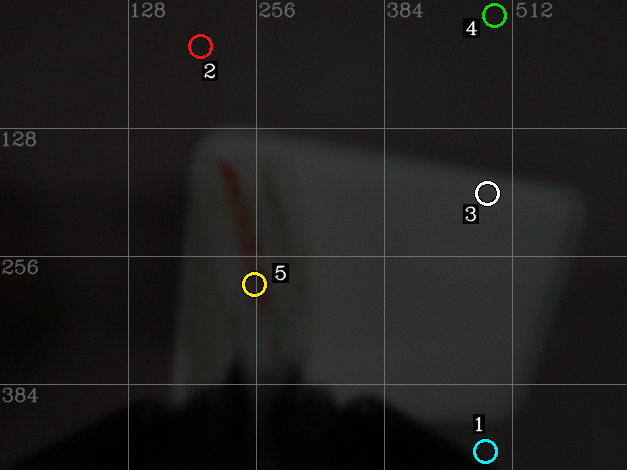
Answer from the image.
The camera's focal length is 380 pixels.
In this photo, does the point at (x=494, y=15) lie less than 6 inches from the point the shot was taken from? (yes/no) no
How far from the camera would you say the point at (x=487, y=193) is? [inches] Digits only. 14.5
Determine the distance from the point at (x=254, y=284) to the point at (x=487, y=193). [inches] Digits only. 11.6
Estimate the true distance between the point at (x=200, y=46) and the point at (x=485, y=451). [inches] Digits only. 20.6
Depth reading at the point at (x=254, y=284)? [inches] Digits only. 6.0
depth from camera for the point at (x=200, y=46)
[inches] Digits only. 11.5
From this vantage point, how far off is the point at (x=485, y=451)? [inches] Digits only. 17.8
